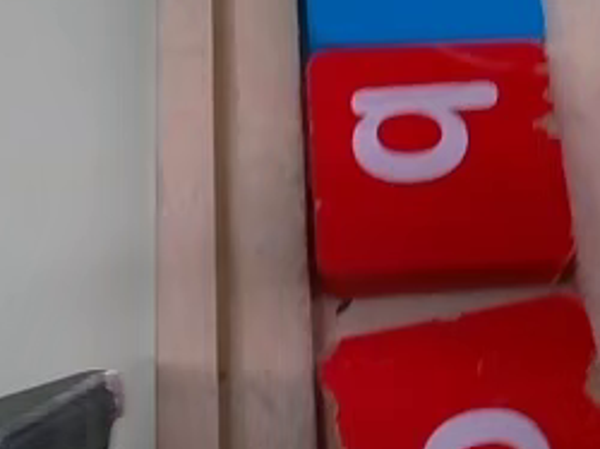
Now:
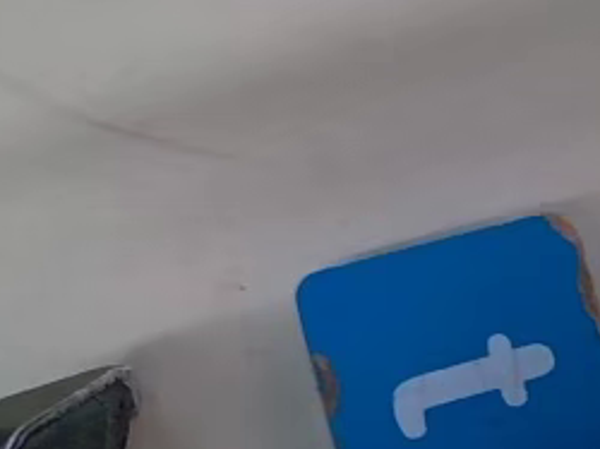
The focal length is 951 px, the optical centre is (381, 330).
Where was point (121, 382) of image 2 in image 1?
on the gripper
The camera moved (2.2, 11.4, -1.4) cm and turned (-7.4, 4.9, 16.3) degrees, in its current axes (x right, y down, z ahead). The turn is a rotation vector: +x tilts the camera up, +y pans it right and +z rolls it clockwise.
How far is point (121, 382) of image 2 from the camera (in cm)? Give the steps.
In image 1: it moves with the camera, so can't triangulate
Depth by eye ≈ 9.6 cm
